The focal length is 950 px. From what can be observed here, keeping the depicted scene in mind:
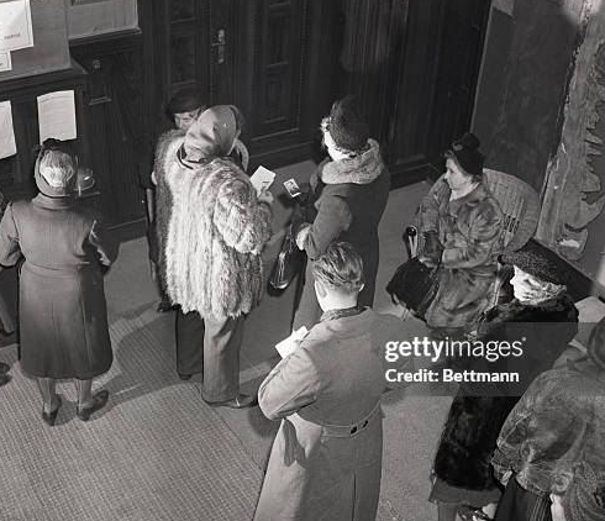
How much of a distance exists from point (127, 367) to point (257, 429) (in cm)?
88

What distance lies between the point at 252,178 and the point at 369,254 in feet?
2.45

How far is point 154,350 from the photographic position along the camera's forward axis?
554 centimetres

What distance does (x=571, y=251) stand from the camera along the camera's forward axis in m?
5.89

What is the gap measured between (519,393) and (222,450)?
1695mm

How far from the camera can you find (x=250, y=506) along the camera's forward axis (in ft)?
15.3

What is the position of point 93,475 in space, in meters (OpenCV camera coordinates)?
(-1.04, 1.08, 4.76)

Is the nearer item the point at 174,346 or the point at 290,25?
the point at 174,346

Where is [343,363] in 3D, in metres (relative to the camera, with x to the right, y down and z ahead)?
(0.15, 0.37, 3.42)

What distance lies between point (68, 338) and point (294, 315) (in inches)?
53.3

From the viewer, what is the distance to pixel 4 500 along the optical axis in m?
4.60

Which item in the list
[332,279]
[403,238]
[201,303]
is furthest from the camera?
[403,238]

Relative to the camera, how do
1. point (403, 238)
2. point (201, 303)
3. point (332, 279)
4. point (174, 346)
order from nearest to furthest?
point (332, 279)
point (201, 303)
point (174, 346)
point (403, 238)

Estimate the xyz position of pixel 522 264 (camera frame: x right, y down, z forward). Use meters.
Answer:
(0.90, 0.02, 3.90)

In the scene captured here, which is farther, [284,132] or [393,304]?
[284,132]

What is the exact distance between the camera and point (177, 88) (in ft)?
20.9

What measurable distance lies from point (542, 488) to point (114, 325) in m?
2.96

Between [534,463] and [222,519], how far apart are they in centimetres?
165

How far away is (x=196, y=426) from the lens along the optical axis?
508 cm

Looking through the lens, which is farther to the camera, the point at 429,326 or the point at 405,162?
the point at 405,162

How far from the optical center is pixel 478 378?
399 cm

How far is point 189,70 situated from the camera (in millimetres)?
6410

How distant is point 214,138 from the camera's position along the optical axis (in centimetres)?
433
